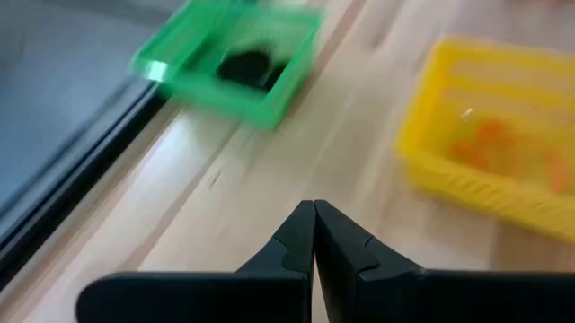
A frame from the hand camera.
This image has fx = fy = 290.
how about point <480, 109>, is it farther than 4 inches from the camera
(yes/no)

Yes.

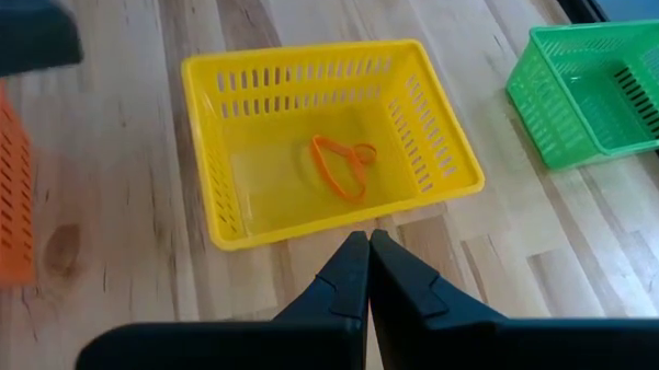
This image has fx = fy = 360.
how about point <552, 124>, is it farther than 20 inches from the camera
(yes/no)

No.

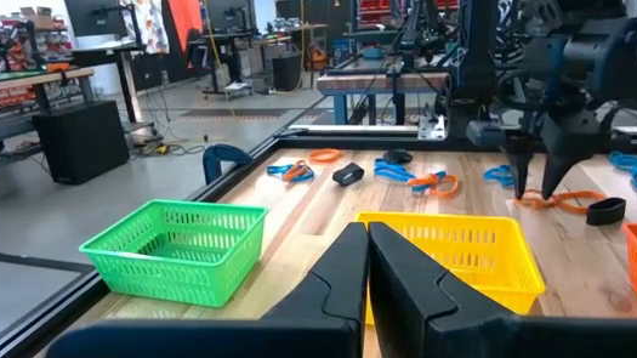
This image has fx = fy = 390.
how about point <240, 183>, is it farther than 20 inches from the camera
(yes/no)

Yes.

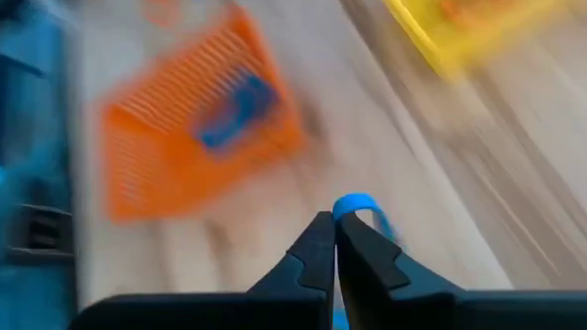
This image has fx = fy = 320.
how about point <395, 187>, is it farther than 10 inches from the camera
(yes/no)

No.

